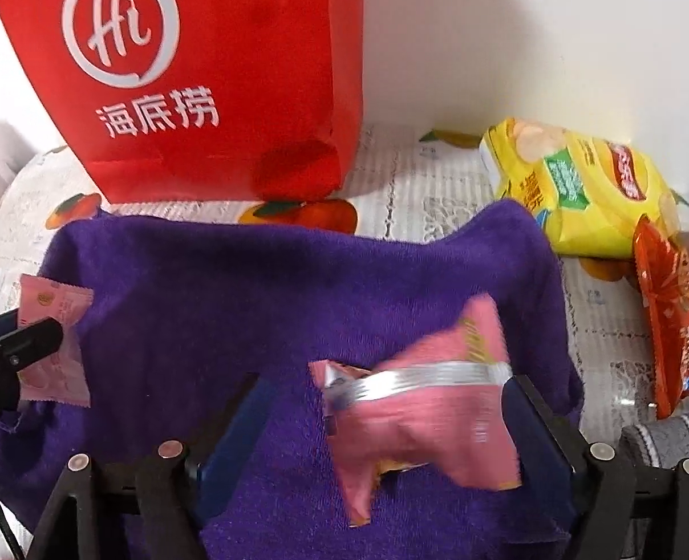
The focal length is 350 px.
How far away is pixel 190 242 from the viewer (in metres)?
0.19

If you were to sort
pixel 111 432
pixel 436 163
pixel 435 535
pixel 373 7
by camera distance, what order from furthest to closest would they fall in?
pixel 436 163, pixel 373 7, pixel 111 432, pixel 435 535

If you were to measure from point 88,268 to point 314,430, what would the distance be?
0.636 ft

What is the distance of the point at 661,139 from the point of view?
219 mm

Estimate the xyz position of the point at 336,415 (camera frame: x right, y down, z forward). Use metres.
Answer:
(-0.004, 0.051, 0.127)

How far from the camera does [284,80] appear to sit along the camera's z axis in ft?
0.49

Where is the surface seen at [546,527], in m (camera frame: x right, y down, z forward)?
(0.075, 0.098, 0.095)

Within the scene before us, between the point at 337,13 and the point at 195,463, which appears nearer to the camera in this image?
the point at 195,463

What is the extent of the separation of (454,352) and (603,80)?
270 millimetres

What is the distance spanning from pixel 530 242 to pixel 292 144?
14.0 cm

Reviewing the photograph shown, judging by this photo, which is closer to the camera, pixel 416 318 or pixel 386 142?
pixel 416 318

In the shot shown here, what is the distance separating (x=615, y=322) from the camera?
0.18 m

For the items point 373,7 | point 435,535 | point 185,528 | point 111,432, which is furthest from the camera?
point 373,7

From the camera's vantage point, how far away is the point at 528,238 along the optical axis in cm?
16.1

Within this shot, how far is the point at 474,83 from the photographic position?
9.46 inches

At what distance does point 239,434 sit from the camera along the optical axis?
0.280 ft

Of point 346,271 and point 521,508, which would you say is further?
point 346,271

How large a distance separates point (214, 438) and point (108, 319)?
17.3 centimetres

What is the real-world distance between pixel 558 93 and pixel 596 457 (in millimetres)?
287

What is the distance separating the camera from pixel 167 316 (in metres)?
0.19

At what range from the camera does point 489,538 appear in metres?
0.12

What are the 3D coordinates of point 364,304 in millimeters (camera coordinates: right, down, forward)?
(11, 13, 186)

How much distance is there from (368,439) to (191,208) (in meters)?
0.21
